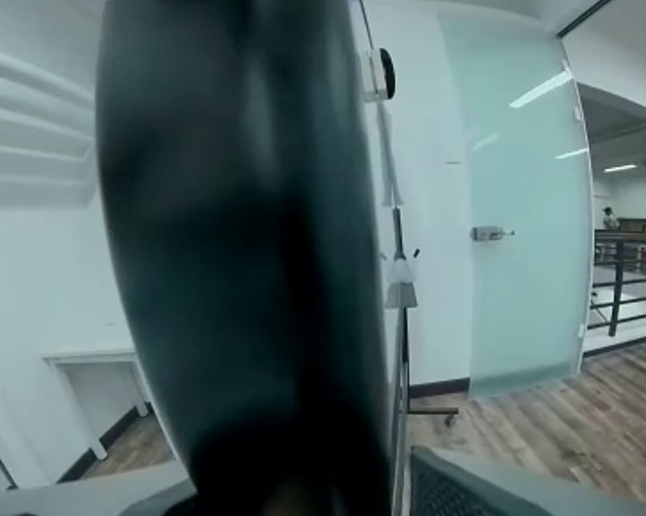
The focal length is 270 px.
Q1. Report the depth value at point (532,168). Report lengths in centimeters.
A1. I'd say 131.0 centimeters.

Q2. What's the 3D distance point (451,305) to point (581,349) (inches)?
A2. That's roughly 43.5 inches.

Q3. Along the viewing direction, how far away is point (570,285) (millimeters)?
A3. 1324 millimeters, roughly.

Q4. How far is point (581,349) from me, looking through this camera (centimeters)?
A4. Point (581,349) sits about 133.8 centimeters away.

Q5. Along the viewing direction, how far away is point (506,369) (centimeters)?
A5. I'd estimate 138.9 centimeters.

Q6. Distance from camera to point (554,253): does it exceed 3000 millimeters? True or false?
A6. false

